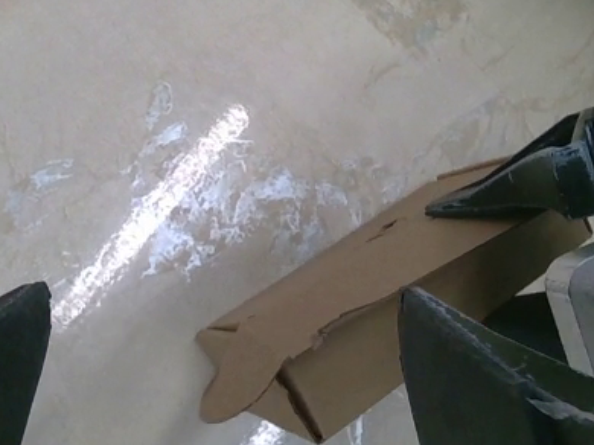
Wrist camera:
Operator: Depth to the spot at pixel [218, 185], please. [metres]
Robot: 0.347 m.
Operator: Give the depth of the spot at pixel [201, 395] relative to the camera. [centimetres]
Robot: The camera is 31.5 cm from the spot at pixel [201, 395].
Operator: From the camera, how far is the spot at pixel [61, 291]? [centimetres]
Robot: Around 30.6 cm.
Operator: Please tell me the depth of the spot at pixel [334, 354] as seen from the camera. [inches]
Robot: Close to 9.0 in.
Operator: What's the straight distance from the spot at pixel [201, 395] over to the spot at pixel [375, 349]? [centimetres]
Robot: Looks like 12.0 cm.
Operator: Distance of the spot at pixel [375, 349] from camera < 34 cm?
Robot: Yes.
